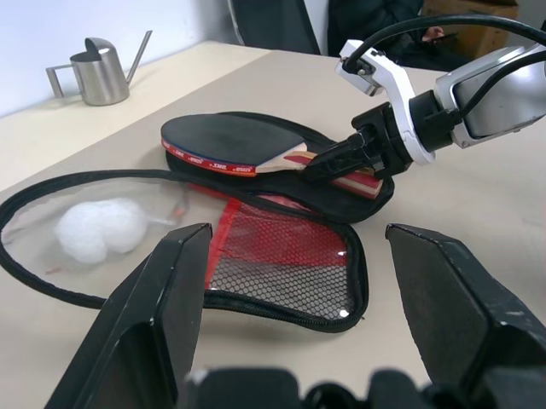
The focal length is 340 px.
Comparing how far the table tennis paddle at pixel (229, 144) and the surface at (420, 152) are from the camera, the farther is the table tennis paddle at pixel (229, 144).
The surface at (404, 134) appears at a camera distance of 26.7 centimeters.
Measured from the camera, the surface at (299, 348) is 22.7 centimeters away.
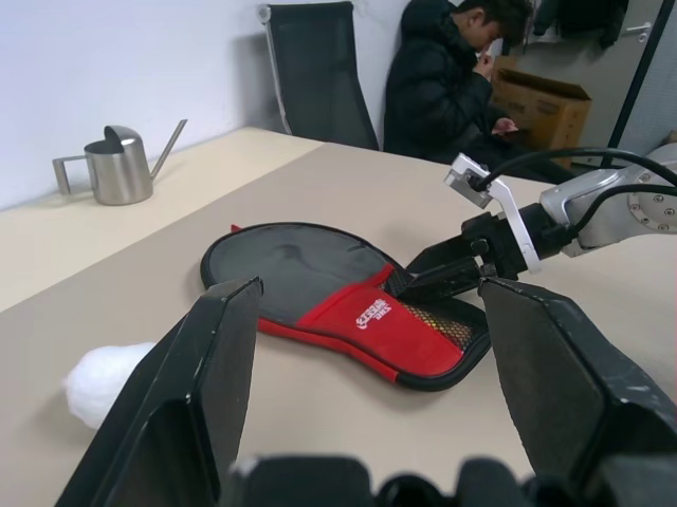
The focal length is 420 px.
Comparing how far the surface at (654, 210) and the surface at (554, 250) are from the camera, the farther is the surface at (554, 250).
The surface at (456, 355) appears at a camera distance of 31.9 centimeters.
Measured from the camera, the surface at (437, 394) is 30.1 centimeters away.
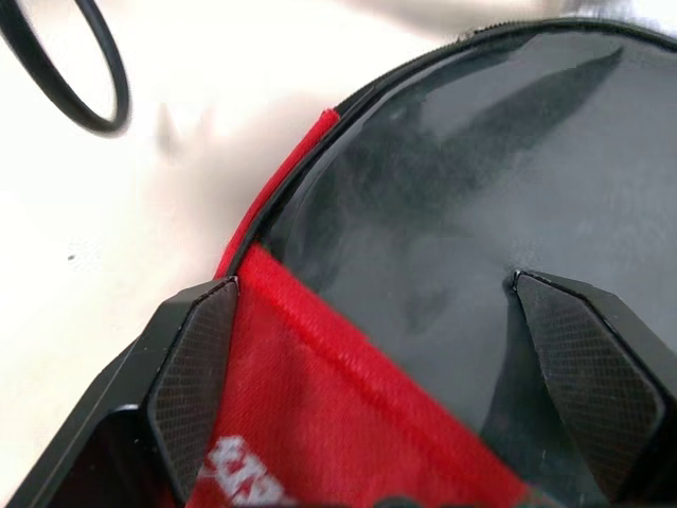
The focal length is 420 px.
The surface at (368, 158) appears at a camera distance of 11.3 centimeters.
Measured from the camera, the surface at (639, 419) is 6.3 centimeters away.
